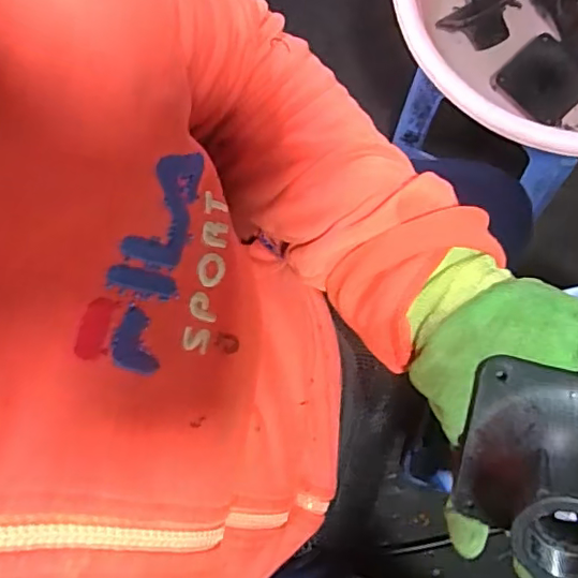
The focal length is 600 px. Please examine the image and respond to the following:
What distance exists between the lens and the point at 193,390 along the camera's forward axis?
0.22 meters

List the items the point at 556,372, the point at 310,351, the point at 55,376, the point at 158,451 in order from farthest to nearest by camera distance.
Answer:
the point at 310,351 > the point at 556,372 > the point at 158,451 > the point at 55,376

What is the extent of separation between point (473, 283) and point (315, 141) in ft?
0.35

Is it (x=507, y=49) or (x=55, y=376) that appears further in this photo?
(x=507, y=49)

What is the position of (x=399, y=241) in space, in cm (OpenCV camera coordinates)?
(5.3, -2.3, 28.2)

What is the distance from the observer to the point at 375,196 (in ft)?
0.97

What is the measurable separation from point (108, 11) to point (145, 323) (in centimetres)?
9.9

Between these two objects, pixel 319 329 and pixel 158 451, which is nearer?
pixel 158 451

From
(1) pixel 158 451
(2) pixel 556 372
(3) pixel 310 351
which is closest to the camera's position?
(1) pixel 158 451

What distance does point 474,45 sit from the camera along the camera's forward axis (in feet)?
2.36

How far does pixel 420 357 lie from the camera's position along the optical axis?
28.2 cm

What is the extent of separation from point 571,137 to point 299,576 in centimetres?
47.9

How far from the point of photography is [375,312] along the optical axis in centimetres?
29.2

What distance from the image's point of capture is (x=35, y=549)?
191 millimetres

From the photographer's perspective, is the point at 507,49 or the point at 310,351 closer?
the point at 310,351

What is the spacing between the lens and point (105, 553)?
0.21 meters

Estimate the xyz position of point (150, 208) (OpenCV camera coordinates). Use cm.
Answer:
(-4.4, -2.7, 20.3)

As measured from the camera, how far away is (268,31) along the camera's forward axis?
332 millimetres

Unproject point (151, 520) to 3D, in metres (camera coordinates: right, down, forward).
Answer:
(-0.045, 0.078, 0.219)

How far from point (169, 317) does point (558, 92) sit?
640 millimetres

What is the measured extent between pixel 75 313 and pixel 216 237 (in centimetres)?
6.1

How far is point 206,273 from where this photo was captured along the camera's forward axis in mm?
227

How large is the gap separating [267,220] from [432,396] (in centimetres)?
13.3
